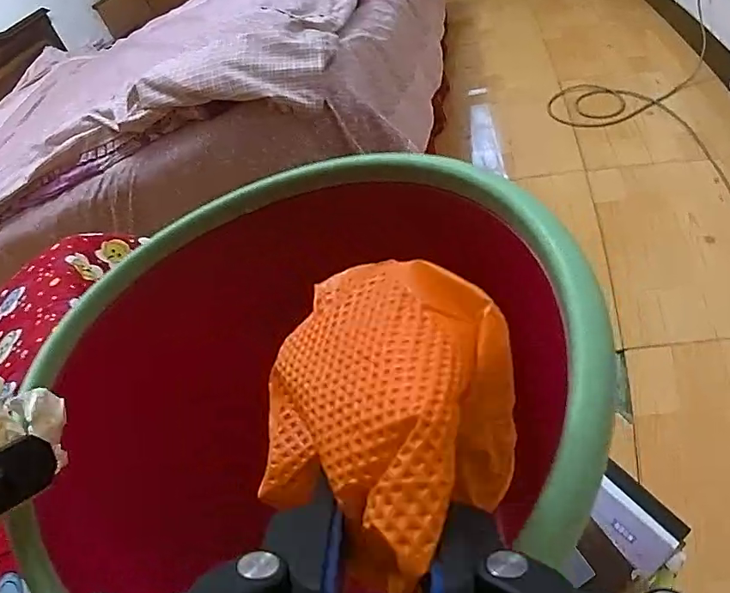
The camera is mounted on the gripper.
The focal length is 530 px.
<question>Range to the surface at (258, 20), in meters? Tell me briefly.</question>
<answer>Estimated at 0.782 meters.</answer>
<question>What's the camera depth reading for the surface at (234, 338), in meters? Tell me briefly.</question>
<answer>Close to 0.288 meters.</answer>
<question>Between the surface at (234, 338) and the surface at (258, 20), what's the distance, in meters? Tell me briefly.</question>
<answer>About 0.701 meters.</answer>
<question>in the picture how much farther away the surface at (33, 21) is than the surface at (448, 68)
In meters, please. Tell me briefly.</question>
<answer>Just about 0.648 meters.</answer>
<question>Which has more distance from the camera: the surface at (597, 189) or the surface at (374, 88)? Answer in a sentence.</question>
<answer>The farther one is the surface at (597, 189).</answer>
